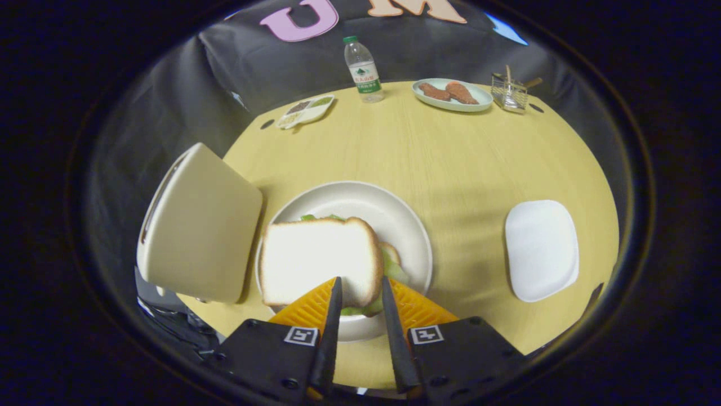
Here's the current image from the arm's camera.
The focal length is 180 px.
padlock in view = false
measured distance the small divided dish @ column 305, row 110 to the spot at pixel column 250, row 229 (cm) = 41.7
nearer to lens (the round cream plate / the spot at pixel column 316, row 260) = spot at pixel column 316, row 260
